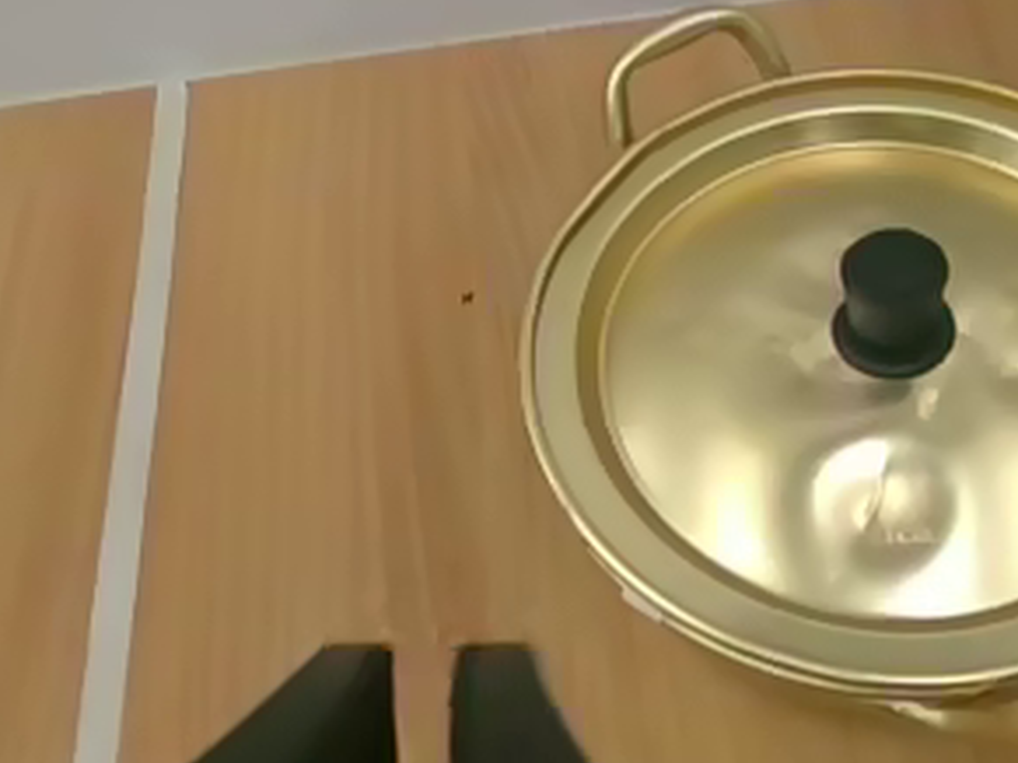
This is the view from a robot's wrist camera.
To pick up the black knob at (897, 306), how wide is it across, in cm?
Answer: 2.2
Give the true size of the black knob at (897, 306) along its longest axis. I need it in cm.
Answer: 3.4
